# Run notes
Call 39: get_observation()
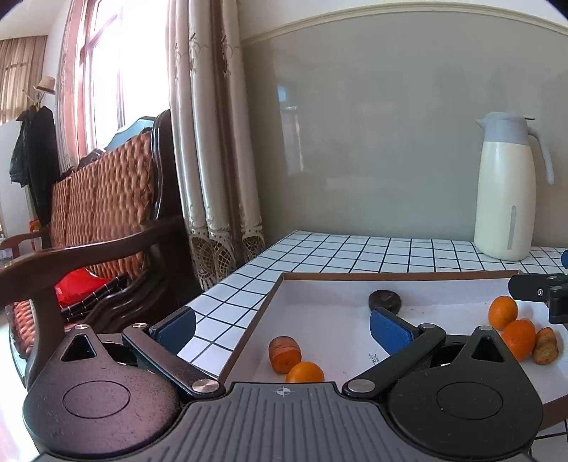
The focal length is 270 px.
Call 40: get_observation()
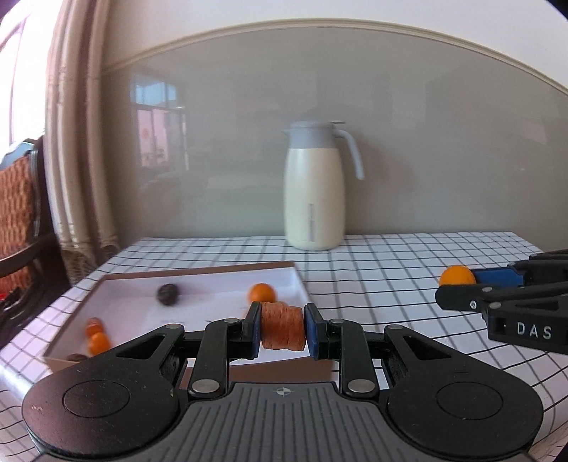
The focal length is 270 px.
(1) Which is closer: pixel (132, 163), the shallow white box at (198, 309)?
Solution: The shallow white box at (198, 309)
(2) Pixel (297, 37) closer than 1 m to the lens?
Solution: Yes
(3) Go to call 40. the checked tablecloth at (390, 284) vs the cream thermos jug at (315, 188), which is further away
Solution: The cream thermos jug
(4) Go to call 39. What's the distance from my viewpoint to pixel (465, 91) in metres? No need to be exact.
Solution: 0.40 m
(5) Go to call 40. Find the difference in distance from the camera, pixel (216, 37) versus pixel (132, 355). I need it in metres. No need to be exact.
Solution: 0.45 m
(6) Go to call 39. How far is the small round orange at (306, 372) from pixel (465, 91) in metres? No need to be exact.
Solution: 0.61 m
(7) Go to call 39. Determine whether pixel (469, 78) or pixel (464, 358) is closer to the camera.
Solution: Pixel (464, 358)
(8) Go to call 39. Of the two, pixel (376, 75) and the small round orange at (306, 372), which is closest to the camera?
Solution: The small round orange at (306, 372)
